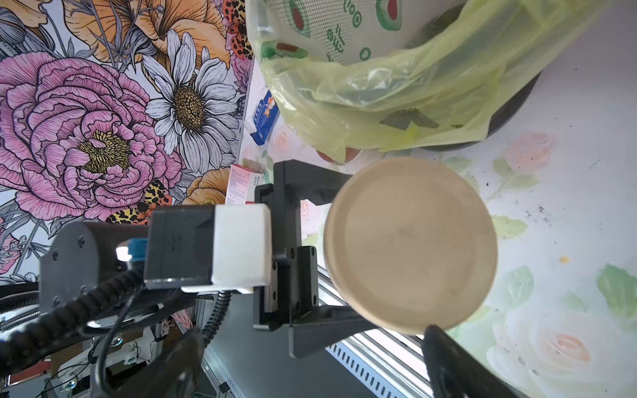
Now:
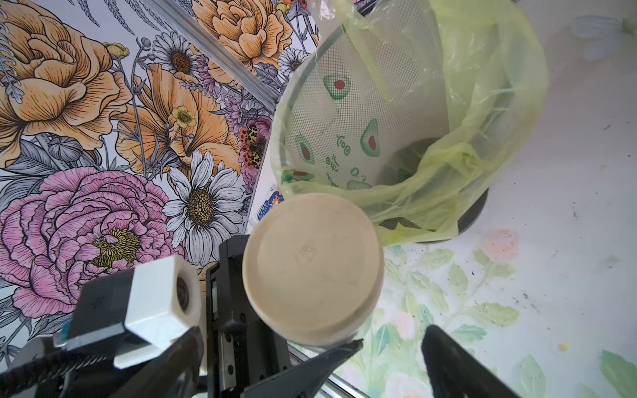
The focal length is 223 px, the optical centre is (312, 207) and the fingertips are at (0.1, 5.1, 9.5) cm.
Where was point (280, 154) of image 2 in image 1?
[259, 17]
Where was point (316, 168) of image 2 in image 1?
[311, 44]
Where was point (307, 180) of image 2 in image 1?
[297, 57]
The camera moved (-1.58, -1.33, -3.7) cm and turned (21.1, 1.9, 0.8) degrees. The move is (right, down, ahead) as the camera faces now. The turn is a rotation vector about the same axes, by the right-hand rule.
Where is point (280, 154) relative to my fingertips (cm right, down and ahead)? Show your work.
Same point in image 1: (259, 17)
Lens distortion: small, but non-square pixels can throw off triangulation
Estimated depth ≈ 27.1 cm
Right of the camera ≈ -3.9 cm
Down from the camera ≈ -6.0 cm
Offset = (right, down, depth) − fingertips = (-3.9, -6.0, 27.1) − (0.1, 5.1, 9.5) = (-4.0, -11.1, 17.6) cm
Would the fingertips close on that exact spot? no
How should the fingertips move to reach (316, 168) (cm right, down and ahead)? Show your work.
Same point in image 1: (311, 44)
Lens distortion: small, but non-square pixels can throw off triangulation
Estimated depth ≈ 31.1 cm
Right of the camera ≈ 0.5 cm
Down from the camera ≈ -5.1 cm
Offset = (right, down, depth) − fingertips = (0.5, -5.1, 31.1) − (0.1, 5.1, 9.5) = (0.4, -10.2, 21.6) cm
Would the fingertips close on that exact spot? no
